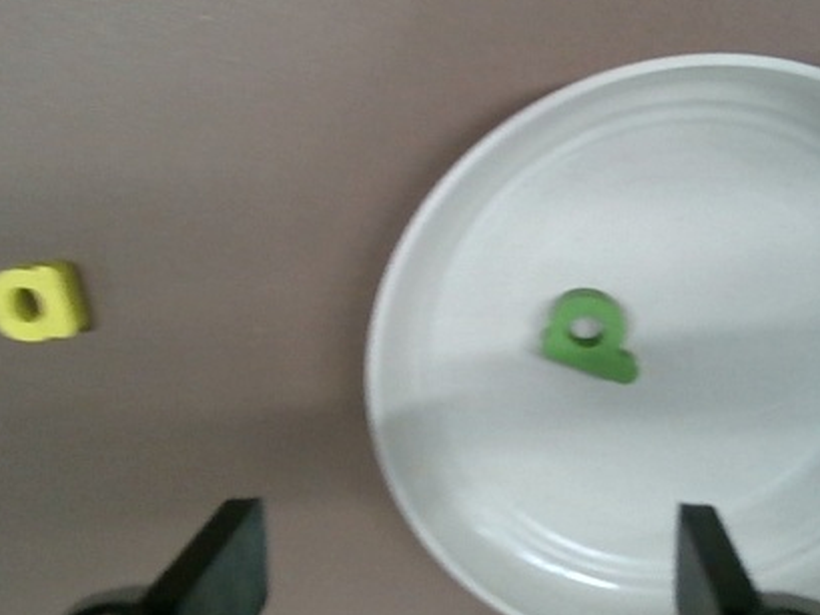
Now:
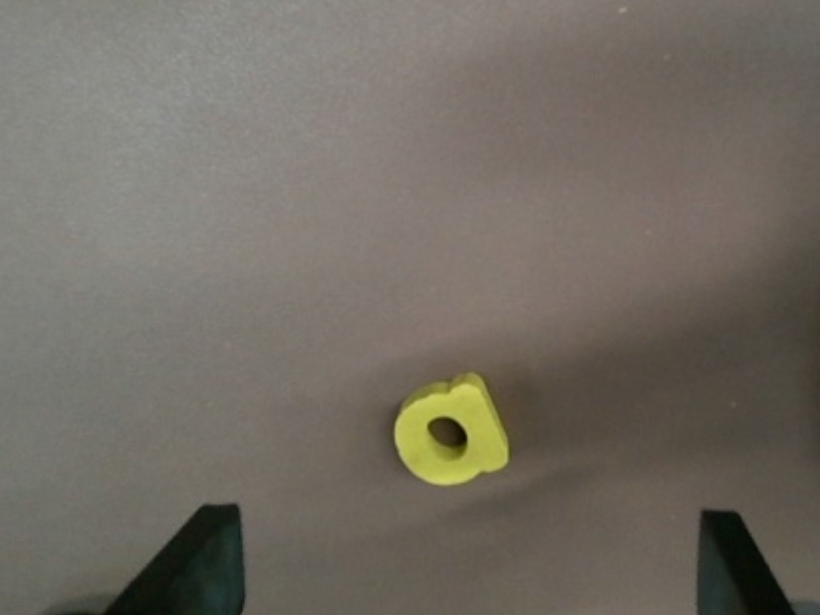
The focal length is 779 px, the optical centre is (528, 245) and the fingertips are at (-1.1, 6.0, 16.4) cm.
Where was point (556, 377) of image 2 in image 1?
[127, 276]
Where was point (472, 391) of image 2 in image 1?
[53, 273]
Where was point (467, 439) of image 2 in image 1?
[42, 309]
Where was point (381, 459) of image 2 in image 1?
out of view
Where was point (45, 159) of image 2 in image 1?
out of view
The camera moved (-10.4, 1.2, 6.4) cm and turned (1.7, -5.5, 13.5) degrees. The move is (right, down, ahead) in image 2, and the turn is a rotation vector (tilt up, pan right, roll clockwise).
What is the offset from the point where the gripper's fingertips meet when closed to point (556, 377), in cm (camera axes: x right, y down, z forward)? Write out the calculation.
Match in image 1: (127, 276)
Lens distortion: small
Without the rotation = (127, 276) rotated by (-1.7, 5.5, -13.5) degrees = (236, 378)
Parallax in x = 236 - 556 = -320 px
Pixels from centre = 236 - 528 = -292 px
Depth = (focal length * move right - pixels from centre * move ahead) / parallax = (779 * (-10.4) - (-292) * 6.4) / (-320) = (-8101.6 - (-1868.8)) / (-320) = -6232.8 / (-320) = 19.5 cm
Right of the camera = (x - centre x) * depth / focal length = (556 - 528) * 19.5 / 779 = 0.7 cm
Down from the camera = (y - centre y) * depth / focal length = (377 - 245) * 19.5 / 779 = 3.3 cm
From the fingertips = (right, down, depth) - fingertips = (0.7, 3.3, 19.5) - (-1.1, 6.0, 16.4) = (1.8, -2.7, 3.1) cm
Between the fingers? no
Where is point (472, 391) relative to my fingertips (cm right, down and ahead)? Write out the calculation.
Match in image 1: (53, 273)
Lens distortion: small
Without the rotation = (53, 273) rotated by (-1.7, 5.5, -13.5) degrees = (169, 391)
Parallax in x = 169 - 472 = -303 px
Pixels from centre = 169 - 528 = -359 px
Depth = (focal length * move right - pixels from centre * move ahead) / parallax = (779 * (-10.4) - (-359) * 6.4) / (-303) = (-8101.6 - (-2297.6)) / (-303) = -5804 / (-303) = 19.2 cm
Right of the camera = (x - centre x) * depth / focal length = (472 - 528) * 19.2 / 779 = -1.4 cm
Down from the camera = (y - centre y) * depth / focal length = (391 - 245) * 19.2 / 779 = 3.6 cm
From the fingertips = (right, down, depth) - fingertips = (-1.4, 3.6, 19.2) - (-1.1, 6.0, 16.4) = (-0.3, -2.4, 2.8) cm
Between the fingers? no
